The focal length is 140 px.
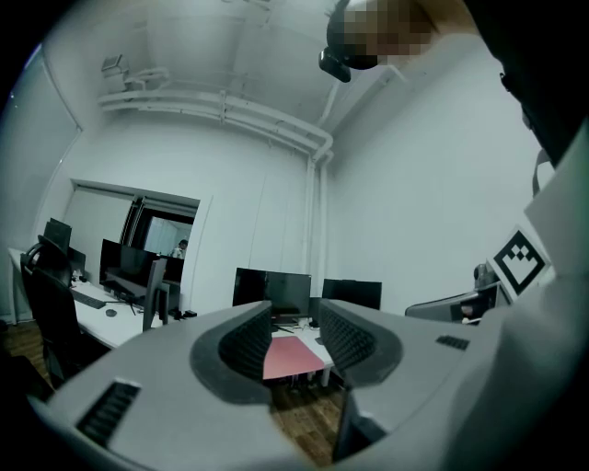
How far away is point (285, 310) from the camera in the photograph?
1021 millimetres

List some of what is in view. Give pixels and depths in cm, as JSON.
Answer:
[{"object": "mat", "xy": [293, 356], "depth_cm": 61.0}]

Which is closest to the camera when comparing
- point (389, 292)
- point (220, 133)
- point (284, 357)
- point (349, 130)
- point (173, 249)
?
point (284, 357)

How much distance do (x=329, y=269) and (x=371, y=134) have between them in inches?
68.86

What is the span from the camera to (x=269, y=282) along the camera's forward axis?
3.394 feet

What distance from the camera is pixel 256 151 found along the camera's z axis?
1.549 m

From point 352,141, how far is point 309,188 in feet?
3.359

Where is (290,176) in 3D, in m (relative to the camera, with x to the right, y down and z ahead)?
(-0.070, -0.750, 1.665)

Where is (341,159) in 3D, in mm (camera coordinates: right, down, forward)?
(694, -1150, 1886)

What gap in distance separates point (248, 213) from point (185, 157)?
984mm

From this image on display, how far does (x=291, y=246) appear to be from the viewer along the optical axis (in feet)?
4.729

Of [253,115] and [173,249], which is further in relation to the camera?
[253,115]

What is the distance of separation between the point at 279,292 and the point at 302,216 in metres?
0.891

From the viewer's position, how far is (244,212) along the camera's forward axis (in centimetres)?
131.7

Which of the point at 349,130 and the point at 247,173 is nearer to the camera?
the point at 247,173

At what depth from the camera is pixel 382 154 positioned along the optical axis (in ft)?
3.973

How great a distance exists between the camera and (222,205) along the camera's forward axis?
1241 mm

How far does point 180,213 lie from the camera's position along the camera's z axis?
1212 millimetres
